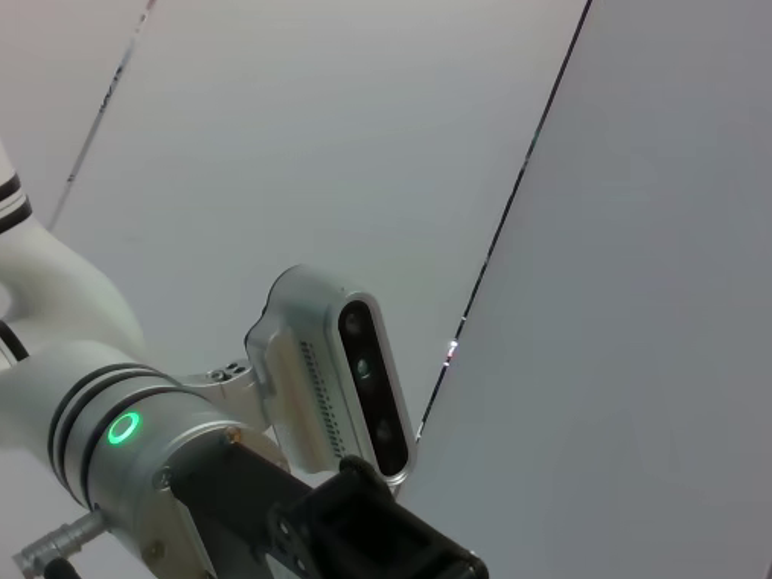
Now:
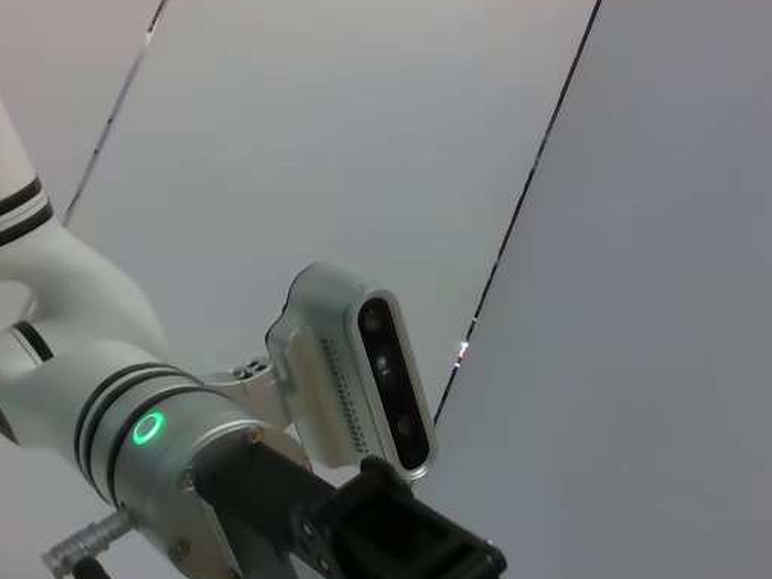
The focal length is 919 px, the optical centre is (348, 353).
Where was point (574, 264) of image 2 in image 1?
[563, 263]
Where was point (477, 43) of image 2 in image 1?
[467, 42]
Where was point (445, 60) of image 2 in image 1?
[435, 59]
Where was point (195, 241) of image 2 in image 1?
[184, 238]
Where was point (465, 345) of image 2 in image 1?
[454, 344]
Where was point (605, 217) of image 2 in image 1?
[594, 216]
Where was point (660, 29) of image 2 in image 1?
[649, 29]
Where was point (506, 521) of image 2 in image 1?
[494, 520]
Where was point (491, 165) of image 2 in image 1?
[481, 164]
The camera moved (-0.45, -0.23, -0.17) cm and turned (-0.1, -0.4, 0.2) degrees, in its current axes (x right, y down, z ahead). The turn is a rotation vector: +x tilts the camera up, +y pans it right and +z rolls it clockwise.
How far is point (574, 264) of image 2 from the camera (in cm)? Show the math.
In image 1: (563, 263)
Lens distortion: small
Corrected for the turn = (563, 263) rotated by (0.1, 0.4, -0.2) degrees = (569, 260)
Shift in x = 569 - 574 = -5 px, too small to triangulate
Depth by eye ~ 86.2 cm
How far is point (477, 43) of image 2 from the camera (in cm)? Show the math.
In image 1: (467, 42)
Lens distortion: small
Corrected for the turn = (467, 42) rotated by (0.1, 0.4, -0.2) degrees = (473, 39)
Shift in x = 473 - 477 = -4 px, too small to triangulate
Depth by eye ~ 93.9 cm
